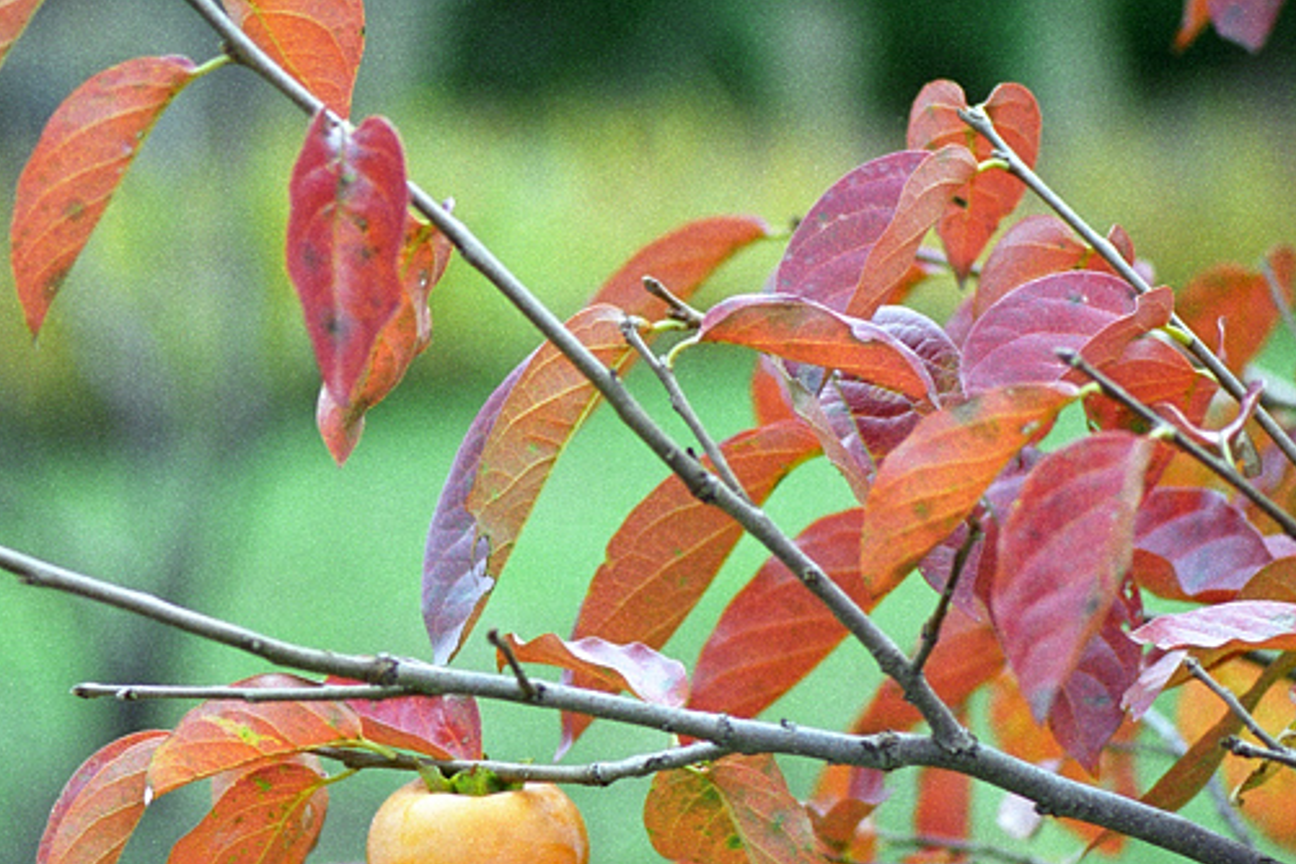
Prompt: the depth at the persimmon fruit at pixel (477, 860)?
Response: 33.2 inches.

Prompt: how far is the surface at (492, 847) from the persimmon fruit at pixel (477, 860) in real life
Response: 0.3 inches.

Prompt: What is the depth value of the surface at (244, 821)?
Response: 35.4 inches.

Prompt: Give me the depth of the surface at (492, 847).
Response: 33.3 inches.

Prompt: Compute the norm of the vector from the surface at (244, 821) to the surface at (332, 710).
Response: 2.1 inches.

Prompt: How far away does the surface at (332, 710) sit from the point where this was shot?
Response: 34.6 inches.

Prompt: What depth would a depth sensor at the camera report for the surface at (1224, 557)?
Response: 37.3 inches.

